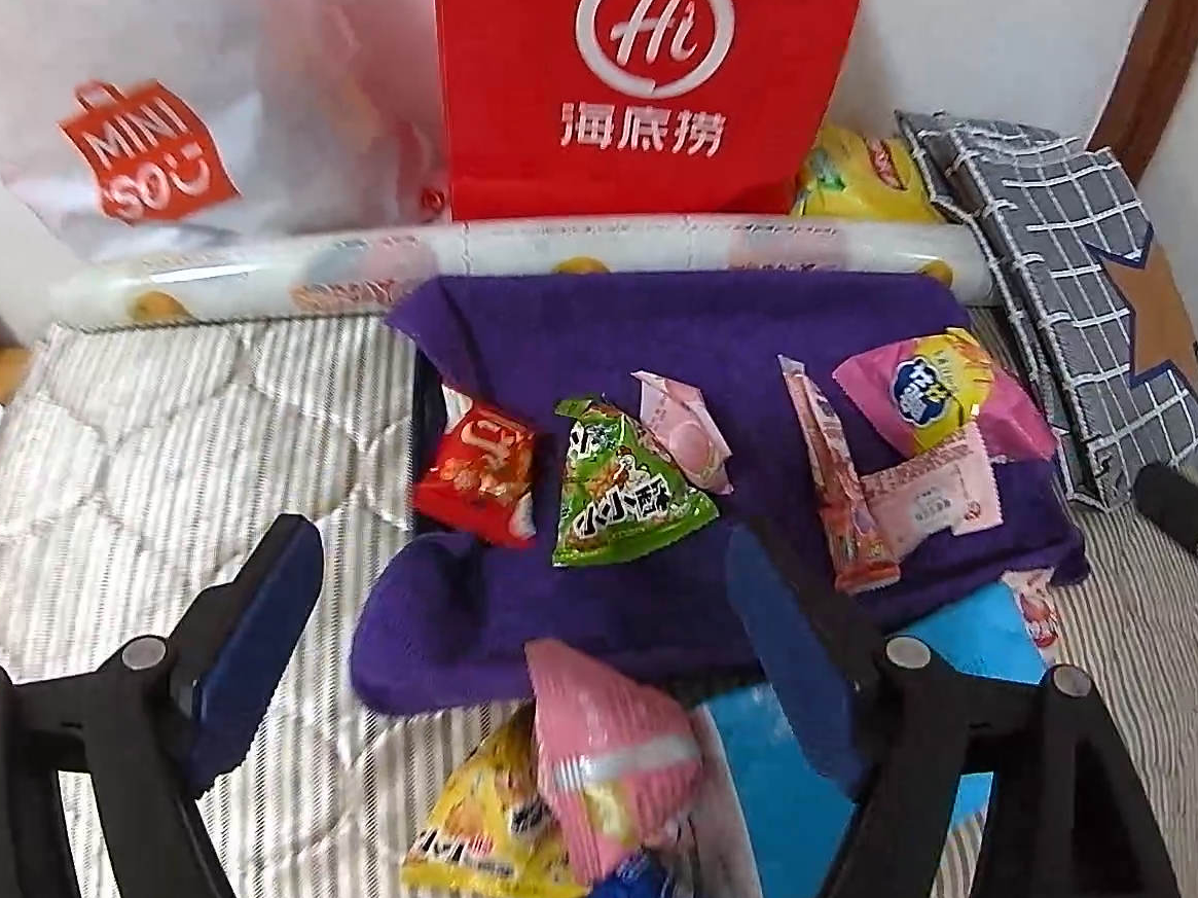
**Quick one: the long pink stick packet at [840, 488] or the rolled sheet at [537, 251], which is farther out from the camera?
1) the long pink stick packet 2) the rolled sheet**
2

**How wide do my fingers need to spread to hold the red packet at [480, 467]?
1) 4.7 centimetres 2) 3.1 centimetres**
1

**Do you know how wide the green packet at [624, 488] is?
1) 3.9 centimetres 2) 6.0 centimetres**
2

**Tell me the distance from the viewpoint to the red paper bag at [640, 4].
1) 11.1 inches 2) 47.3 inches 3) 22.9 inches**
1

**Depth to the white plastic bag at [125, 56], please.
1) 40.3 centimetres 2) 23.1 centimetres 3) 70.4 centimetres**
2

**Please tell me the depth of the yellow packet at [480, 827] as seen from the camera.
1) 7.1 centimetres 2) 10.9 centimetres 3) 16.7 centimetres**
3

